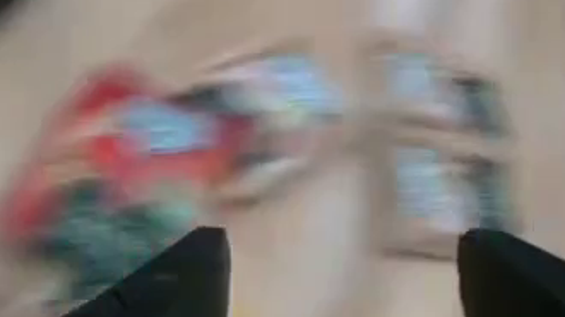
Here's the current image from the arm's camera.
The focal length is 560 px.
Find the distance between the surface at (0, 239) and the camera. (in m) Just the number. 0.174
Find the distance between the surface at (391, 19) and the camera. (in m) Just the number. 0.311
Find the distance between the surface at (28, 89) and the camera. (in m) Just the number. 0.204
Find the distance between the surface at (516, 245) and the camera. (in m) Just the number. 0.091
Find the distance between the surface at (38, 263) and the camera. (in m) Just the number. 0.174
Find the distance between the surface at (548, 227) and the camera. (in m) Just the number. 0.270
